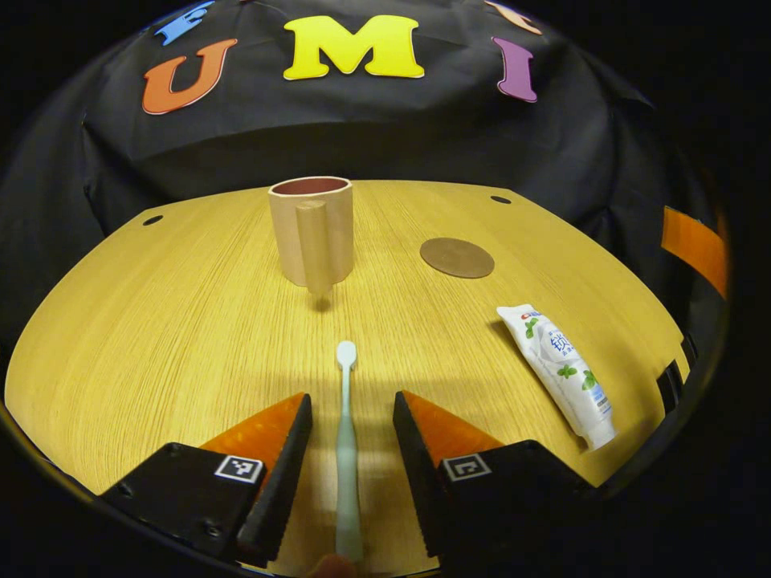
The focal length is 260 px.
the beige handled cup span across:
2.6 in
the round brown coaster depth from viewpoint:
10.7 in
